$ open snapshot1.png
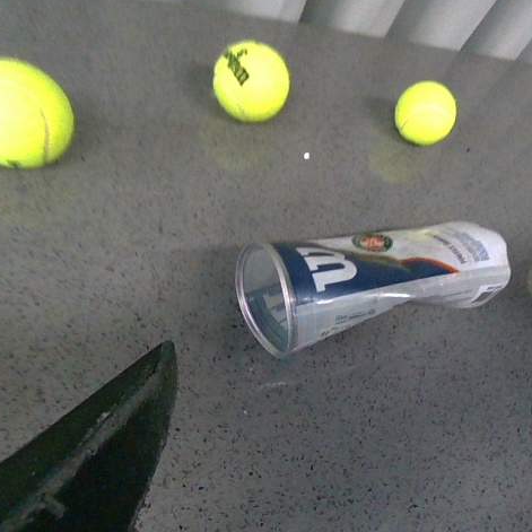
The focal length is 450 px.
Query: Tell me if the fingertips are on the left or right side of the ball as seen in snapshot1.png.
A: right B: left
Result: A
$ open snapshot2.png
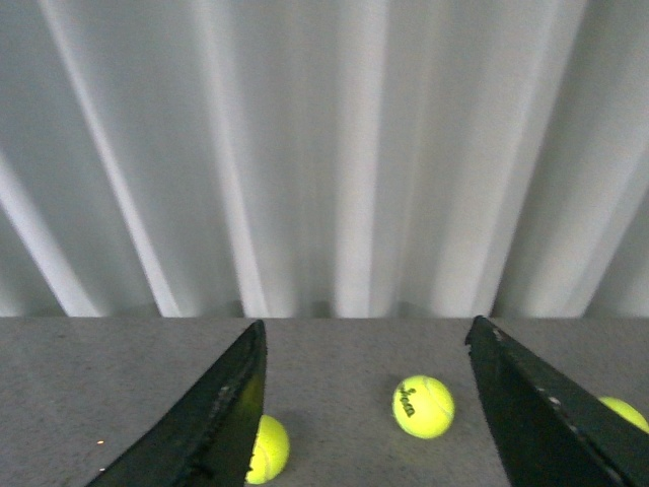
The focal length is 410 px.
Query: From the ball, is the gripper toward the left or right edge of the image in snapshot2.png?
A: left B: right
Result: A
